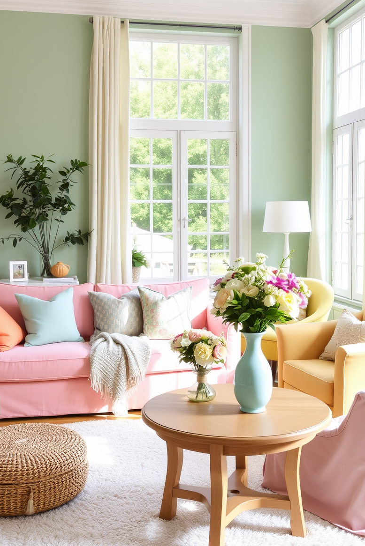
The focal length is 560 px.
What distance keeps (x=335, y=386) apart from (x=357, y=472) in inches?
36.9

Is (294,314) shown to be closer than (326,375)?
Yes

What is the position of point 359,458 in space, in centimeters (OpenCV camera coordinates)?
(76, 79, 240)

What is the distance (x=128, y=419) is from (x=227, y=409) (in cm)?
159

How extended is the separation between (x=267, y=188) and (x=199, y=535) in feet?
13.0

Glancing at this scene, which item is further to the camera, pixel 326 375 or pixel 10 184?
pixel 10 184

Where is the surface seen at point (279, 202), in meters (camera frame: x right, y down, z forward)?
(0.92, -0.67, 5.28)

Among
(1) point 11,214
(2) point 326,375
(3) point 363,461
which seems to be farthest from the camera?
(1) point 11,214

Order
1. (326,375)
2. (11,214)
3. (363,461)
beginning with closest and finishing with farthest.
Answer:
(363,461)
(326,375)
(11,214)

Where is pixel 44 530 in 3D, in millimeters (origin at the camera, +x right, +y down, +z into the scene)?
(-611, 1145, 2552)

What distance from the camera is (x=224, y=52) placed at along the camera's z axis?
5775 millimetres

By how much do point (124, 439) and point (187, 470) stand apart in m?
0.62

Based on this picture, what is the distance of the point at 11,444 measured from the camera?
280cm

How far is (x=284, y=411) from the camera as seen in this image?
8.14 feet

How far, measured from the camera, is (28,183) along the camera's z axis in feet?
16.9

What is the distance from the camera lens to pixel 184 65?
572cm

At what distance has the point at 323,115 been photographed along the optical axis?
540cm

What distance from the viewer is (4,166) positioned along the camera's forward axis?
17.5ft

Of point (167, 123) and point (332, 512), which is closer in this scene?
point (332, 512)

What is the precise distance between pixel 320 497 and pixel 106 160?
12.3 feet

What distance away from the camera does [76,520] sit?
2.62 metres

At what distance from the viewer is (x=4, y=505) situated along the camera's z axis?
263 centimetres

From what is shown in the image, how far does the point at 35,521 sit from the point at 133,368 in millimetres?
1417
